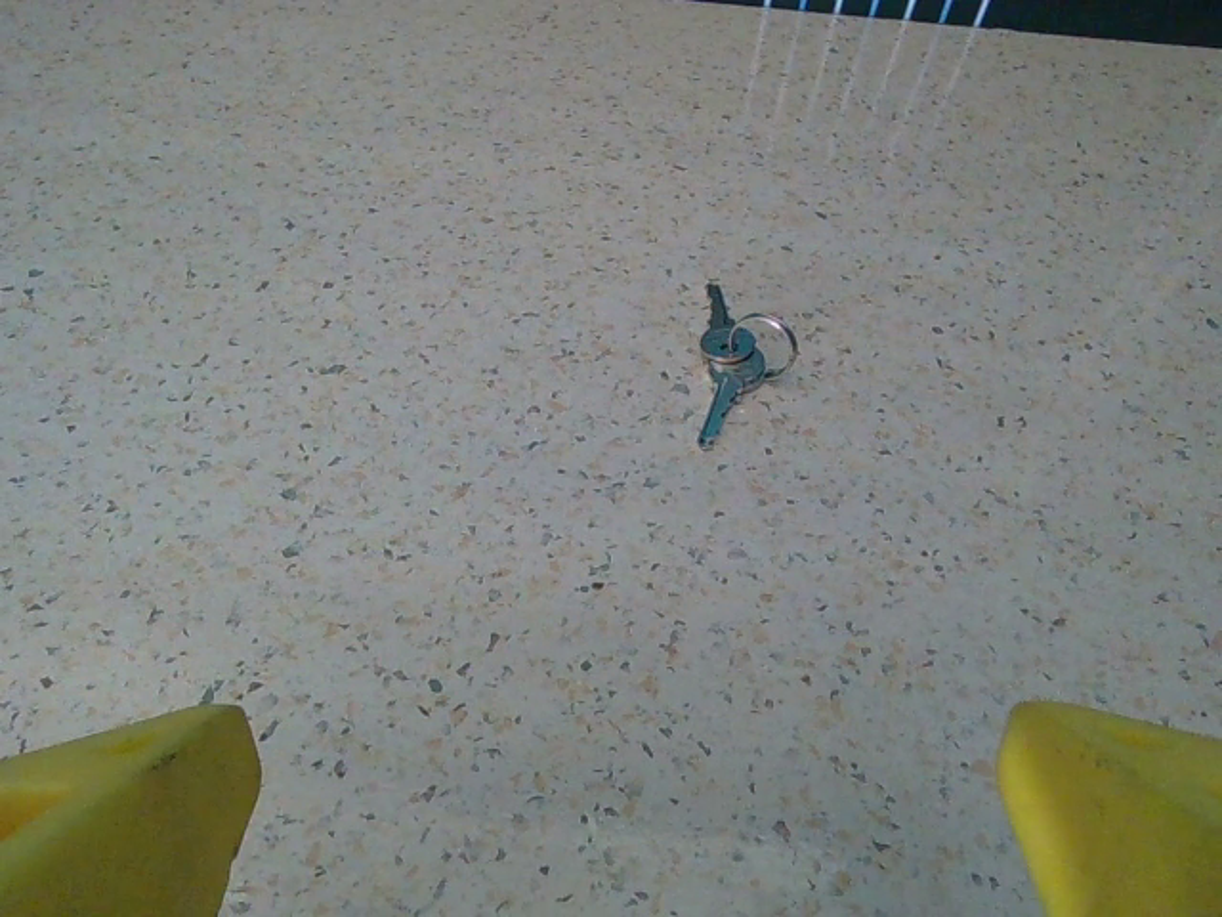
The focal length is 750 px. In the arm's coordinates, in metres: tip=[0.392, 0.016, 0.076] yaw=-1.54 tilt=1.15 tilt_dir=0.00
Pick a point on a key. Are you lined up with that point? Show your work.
Key: pixel (739, 377)
Spot straight below the gripper: (600, 858)
Offset right in the image: about 0.039 m
Offset up in the image: about 0.127 m
Image right, in the arm's axes = (cos(yaw), sin(yaw)) = (cos(-1.54), sin(-1.54)) = (0.031, -1.000)
Image up, in the arm's axes = (-sin(yaw), cos(yaw)) = (1.000, 0.031)
Move = offset right * image right + offset up * image up = 0.039 * (0.031, -1.000) + 0.127 * (1.000, 0.031) = (0.128, -0.035) m
New position = tip + move = (0.392, 0.016) + (0.128, -0.035) = (0.520, -0.019) m
Length of the move = sqrt(0.128^2 + (-0.035)^2) = 0.133 m
Lined up (within 0.02 m)? 0.133 >= 0.02, so no
